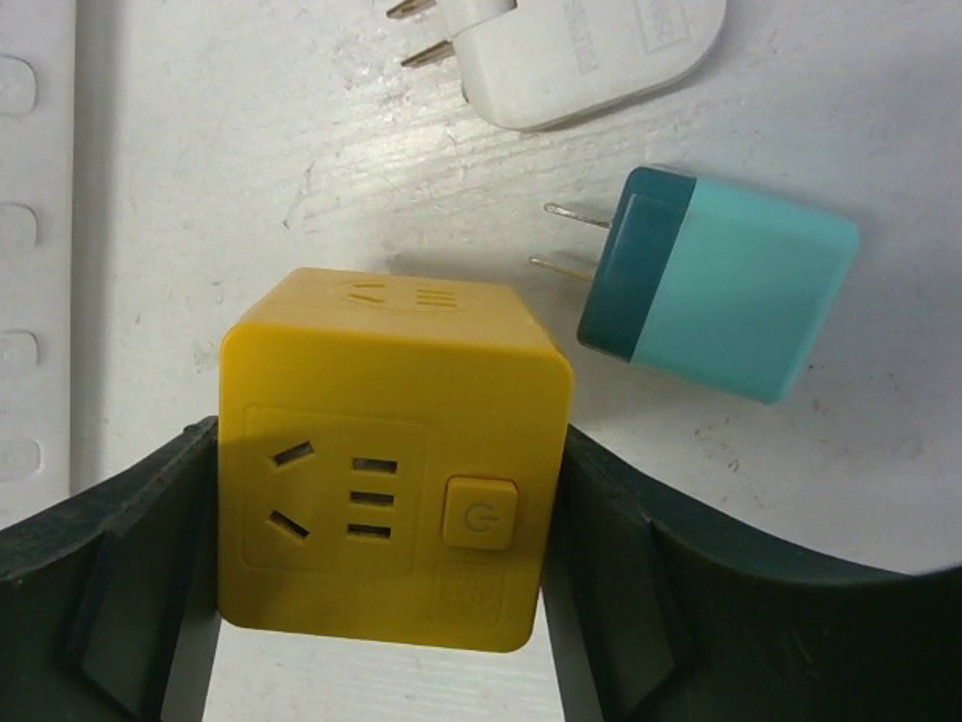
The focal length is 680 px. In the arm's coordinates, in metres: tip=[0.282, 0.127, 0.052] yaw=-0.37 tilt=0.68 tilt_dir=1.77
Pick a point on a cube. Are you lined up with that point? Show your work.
Cube: pixel (395, 441)
Going straight down, the gripper lands at: (380, 429)
Error right in the picture ≈ 0.016 m
Error up in the picture ≈ 0.014 m
Picture right, in the arm's axes = (cos(yaw), sin(yaw)) = (cos(-0.37), sin(-0.37)) = (0.932, -0.362)
Picture up, in the arm's axes = (-sin(yaw), cos(yaw)) = (0.362, 0.932)
Move = error right * picture right + error up * picture up = 0.016 * (0.932, -0.362) + 0.014 * (0.362, 0.932) = (0.020, 0.007) m
New position = tip + move = (0.282, 0.127) + (0.020, 0.007) = (0.302, 0.134) m
Length of the move = sqrt(0.020^2 + 0.007^2) = 0.021 m
Lined up (within 0.02 m)? 0.021 >= 0.02, so no
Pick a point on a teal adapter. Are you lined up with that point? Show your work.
Teal adapter: pixel (714, 282)
Going straight down, the gripper lands at: (380, 429)
Error right in the picture ≈ 0.063 m
Error up in the picture ≈ 0.034 m
Picture right, in the arm's axes = (cos(yaw), sin(yaw)) = (cos(-0.37), sin(-0.37)) = (0.932, -0.362)
Picture up, in the arm's axes = (-sin(yaw), cos(yaw)) = (0.362, 0.932)
Move = error right * picture right + error up * picture up = 0.063 * (0.932, -0.362) + 0.034 * (0.362, 0.932) = (0.071, 0.009) m
New position = tip + move = (0.282, 0.127) + (0.071, 0.009) = (0.353, 0.136) m
Length of the move = sqrt(0.071^2 + 0.009^2) = 0.072 m
Lined up (within 0.02 m)? 0.072 >= 0.02, so no
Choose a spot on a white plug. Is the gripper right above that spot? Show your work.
White plug: pixel (583, 44)
Going straight down, the gripper lands at: (380, 429)
Error right in the picture ≈ 0.031 m
Error up in the picture ≈ 0.081 m
Picture right, in the arm's axes = (cos(yaw), sin(yaw)) = (cos(-0.37), sin(-0.37)) = (0.932, -0.362)
Picture up, in the arm's axes = (-sin(yaw), cos(yaw)) = (0.362, 0.932)
Move = error right * picture right + error up * picture up = 0.031 * (0.932, -0.362) + 0.081 * (0.362, 0.932) = (0.058, 0.064) m
New position = tip + move = (0.282, 0.127) + (0.058, 0.064) = (0.340, 0.191) m
Length of the move = sqrt(0.058^2 + 0.064^2) = 0.086 m
Lined up (within 0.02 m)? 0.086 >= 0.02, so no
